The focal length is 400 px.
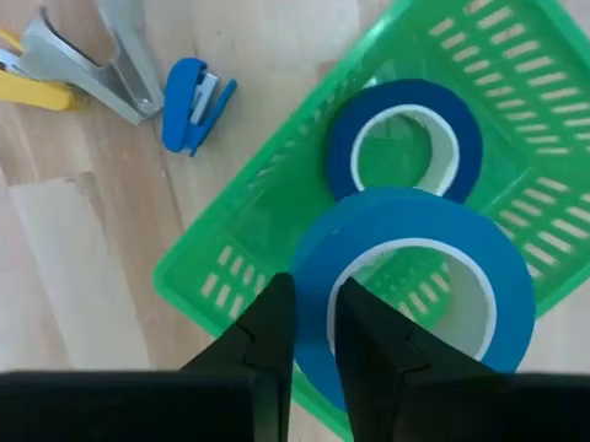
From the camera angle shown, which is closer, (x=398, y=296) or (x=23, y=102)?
(x=23, y=102)

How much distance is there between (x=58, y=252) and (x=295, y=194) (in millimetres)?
122

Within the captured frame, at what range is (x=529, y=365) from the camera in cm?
21.7

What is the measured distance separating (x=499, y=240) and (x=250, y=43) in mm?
129

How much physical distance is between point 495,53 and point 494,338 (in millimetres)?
102

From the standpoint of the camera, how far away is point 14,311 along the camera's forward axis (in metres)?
0.201

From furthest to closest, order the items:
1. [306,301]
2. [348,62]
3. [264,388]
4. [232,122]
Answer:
[232,122] > [348,62] > [306,301] > [264,388]

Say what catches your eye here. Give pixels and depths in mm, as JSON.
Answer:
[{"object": "small blue stapler", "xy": [193, 103], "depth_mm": 164}, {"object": "green slotted plastic bin", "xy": [552, 160], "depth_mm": 170}]

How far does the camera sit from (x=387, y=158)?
184 millimetres

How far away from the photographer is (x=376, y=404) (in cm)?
6.9

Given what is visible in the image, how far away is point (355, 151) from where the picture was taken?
160mm

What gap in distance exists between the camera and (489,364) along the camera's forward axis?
0.106 m

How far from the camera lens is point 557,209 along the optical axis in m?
0.162

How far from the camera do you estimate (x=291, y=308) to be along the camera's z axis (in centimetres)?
8.3

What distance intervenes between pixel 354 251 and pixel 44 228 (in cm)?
16.5

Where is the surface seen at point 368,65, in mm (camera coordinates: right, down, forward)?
(30, -65, 169)

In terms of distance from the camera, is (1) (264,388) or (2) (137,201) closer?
(1) (264,388)

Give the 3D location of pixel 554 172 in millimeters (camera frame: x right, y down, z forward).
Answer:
(108, -20, 171)
